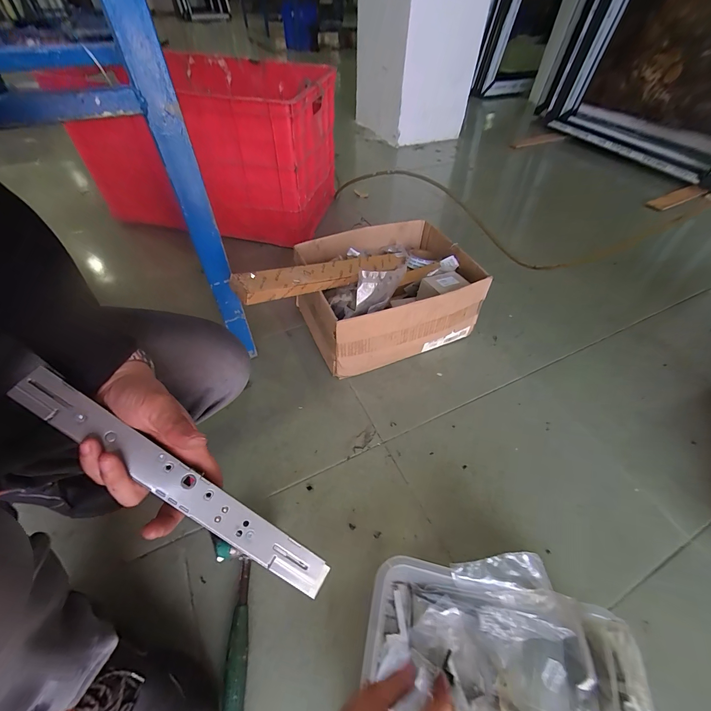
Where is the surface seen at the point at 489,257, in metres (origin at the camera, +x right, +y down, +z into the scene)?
(0.602, -0.442, 1.461)

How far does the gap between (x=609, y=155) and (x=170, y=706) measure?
2563mm

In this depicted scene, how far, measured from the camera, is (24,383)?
0.265 metres

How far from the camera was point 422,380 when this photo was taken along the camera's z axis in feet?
2.680

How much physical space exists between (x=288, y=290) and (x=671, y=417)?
0.934m

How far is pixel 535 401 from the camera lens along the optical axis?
0.763 meters

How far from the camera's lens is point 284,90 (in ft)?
4.124

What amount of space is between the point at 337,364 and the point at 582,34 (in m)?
2.283

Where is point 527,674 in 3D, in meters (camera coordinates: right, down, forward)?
(0.230, 0.426, 0.432)

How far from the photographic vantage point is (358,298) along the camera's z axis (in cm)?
65.0

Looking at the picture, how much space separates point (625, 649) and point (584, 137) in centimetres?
247.5

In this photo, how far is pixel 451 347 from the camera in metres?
0.883

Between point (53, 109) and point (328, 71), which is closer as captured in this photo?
point (53, 109)

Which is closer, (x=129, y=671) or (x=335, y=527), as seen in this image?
(x=129, y=671)

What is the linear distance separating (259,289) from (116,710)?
1.946 feet

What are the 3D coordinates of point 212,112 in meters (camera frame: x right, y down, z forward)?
(-0.394, -0.667, 0.891)

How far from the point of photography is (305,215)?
1.151m

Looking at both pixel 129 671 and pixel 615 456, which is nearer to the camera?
pixel 129 671

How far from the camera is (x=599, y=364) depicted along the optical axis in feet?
2.778

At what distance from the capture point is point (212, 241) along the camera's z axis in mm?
612

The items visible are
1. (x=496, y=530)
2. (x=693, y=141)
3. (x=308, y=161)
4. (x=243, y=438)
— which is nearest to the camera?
(x=496, y=530)

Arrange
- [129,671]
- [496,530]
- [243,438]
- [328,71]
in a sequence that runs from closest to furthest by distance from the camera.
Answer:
[129,671] → [496,530] → [243,438] → [328,71]

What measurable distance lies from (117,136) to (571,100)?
2465mm
